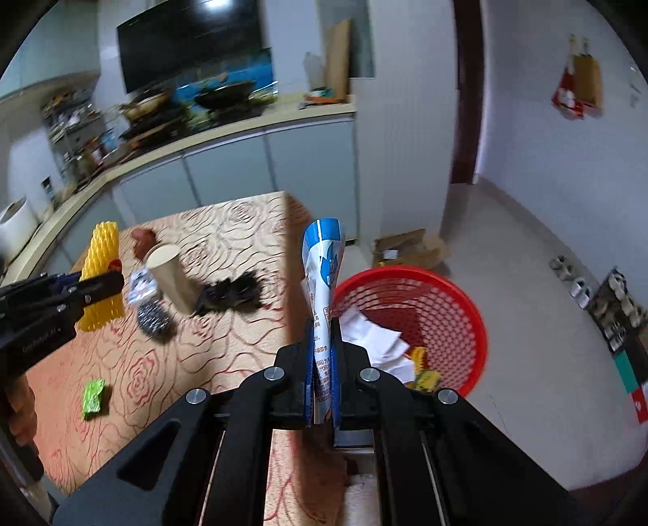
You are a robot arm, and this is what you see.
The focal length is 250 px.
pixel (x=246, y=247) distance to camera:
392 mm
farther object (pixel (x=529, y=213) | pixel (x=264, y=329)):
Pixel (x=529, y=213)
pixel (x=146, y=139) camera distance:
882 mm
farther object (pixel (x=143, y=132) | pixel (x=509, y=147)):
Pixel (x=509, y=147)
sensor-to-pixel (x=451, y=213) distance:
1580 mm
